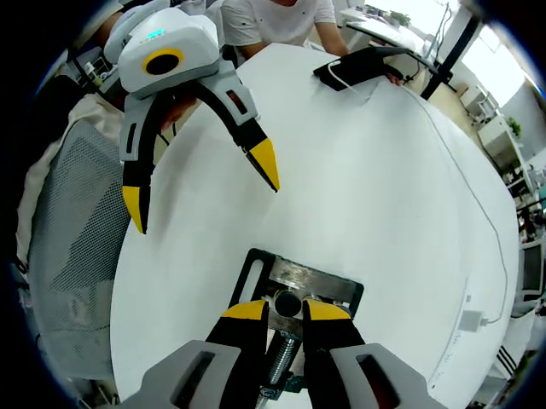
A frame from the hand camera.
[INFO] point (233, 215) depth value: 20.3cm
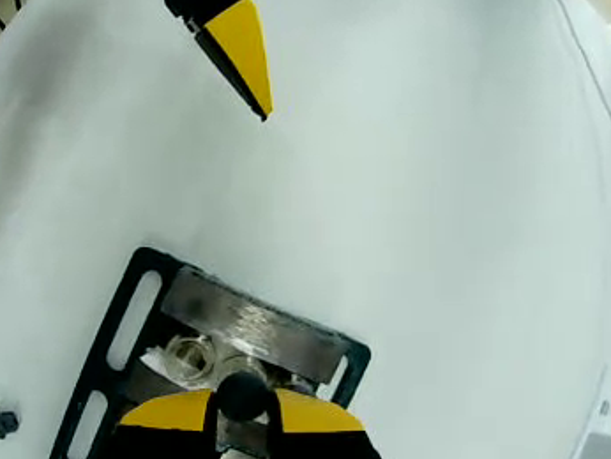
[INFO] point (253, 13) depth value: 12.1cm
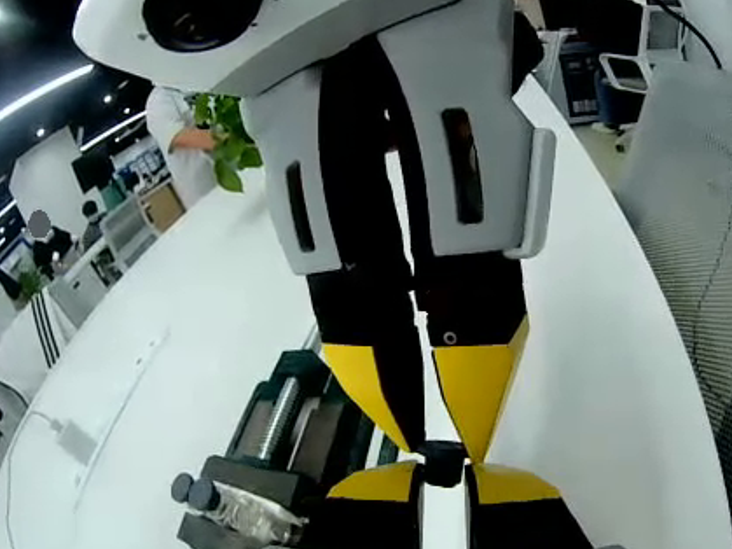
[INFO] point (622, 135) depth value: 205.7cm
